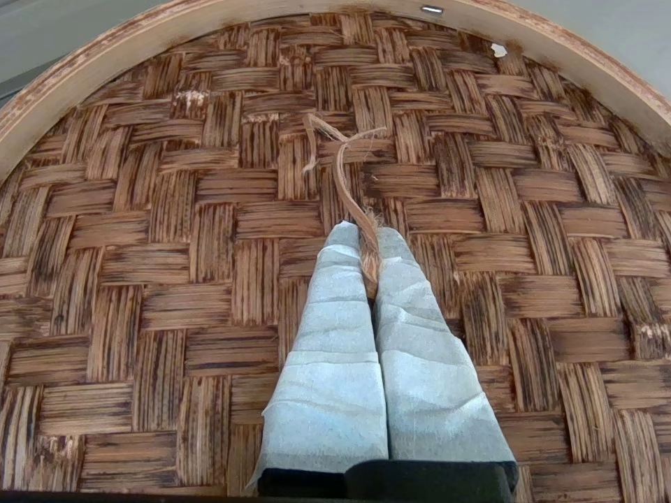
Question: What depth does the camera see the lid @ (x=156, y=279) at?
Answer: The lid @ (x=156, y=279) is at a depth of 5in.

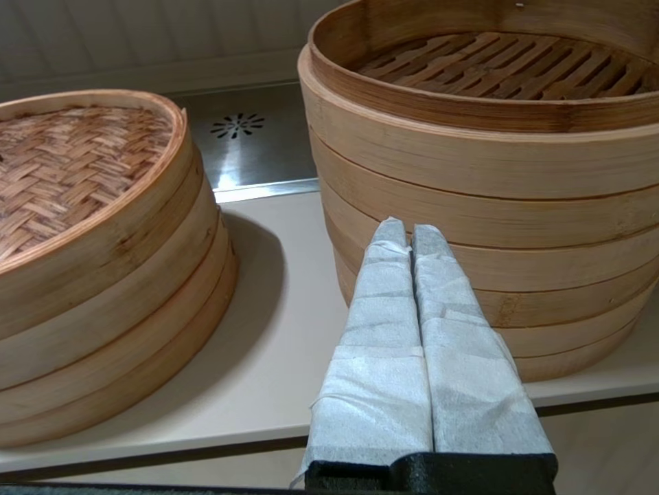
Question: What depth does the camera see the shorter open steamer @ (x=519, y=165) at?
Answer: The shorter open steamer @ (x=519, y=165) is at a depth of 8in.

